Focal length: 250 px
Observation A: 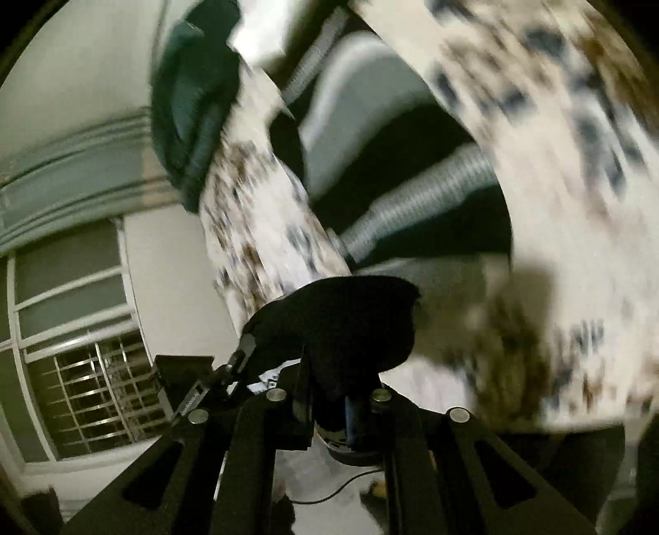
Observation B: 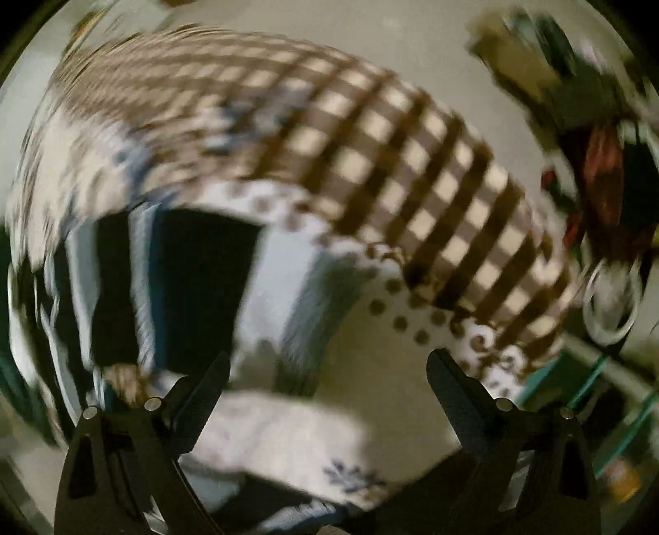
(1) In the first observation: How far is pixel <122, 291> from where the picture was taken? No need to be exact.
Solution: About 1097 mm
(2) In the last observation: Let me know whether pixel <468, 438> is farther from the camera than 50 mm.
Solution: Yes
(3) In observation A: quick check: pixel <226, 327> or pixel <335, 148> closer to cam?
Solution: Pixel <335, 148>
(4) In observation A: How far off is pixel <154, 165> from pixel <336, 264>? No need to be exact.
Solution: About 1603 mm
